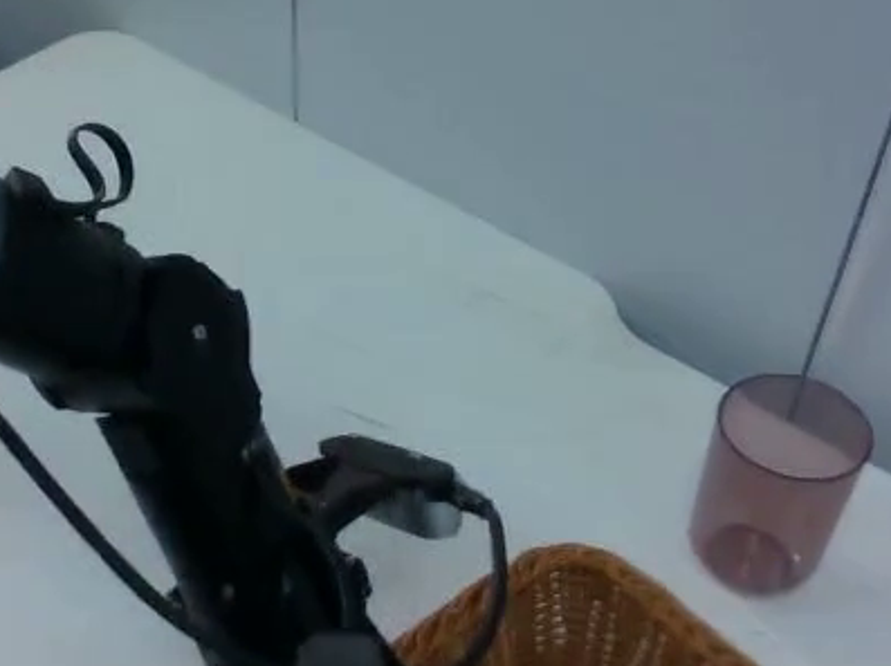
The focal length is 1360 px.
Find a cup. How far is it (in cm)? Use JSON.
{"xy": [775, 483], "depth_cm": 63.6}
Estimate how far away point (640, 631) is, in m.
0.614
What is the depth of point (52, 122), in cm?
103.5
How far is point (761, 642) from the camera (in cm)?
67.3
